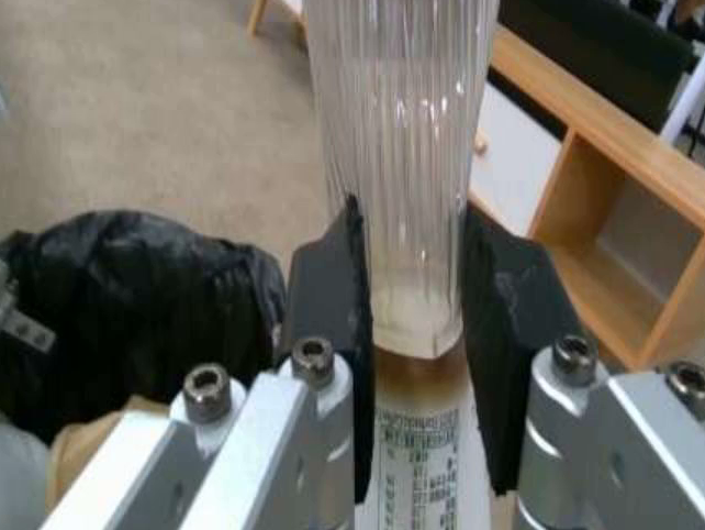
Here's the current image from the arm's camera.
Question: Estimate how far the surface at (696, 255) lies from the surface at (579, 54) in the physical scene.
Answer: approx. 2.1 ft

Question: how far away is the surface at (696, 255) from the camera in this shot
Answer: approx. 2.8 ft

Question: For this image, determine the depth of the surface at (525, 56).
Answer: approx. 4.4 ft

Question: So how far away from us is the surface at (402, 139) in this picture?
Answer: approx. 0.4 ft

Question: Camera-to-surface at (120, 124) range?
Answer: approx. 4.1 ft

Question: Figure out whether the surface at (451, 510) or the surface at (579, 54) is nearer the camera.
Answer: the surface at (451, 510)

